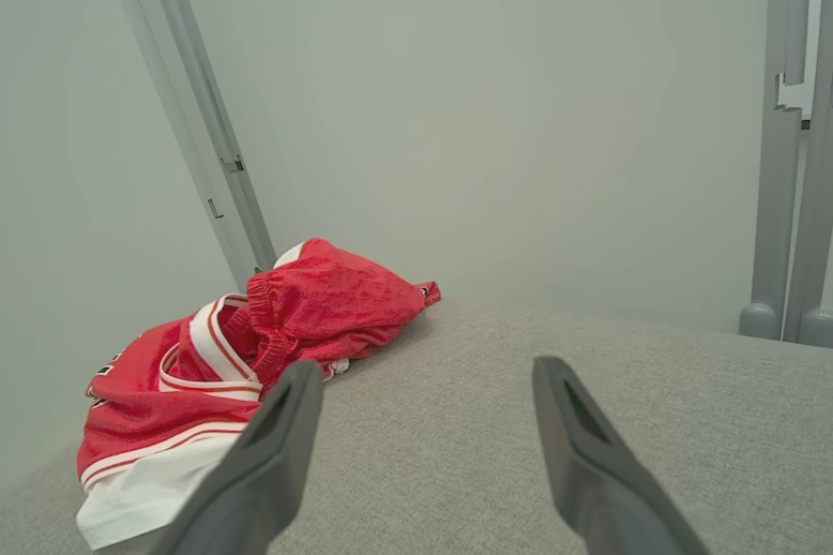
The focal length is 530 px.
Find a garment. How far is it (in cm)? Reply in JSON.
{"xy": [225, 378], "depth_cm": 40.6}
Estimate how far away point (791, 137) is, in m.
0.56
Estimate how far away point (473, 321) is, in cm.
49.9
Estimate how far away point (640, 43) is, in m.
0.61
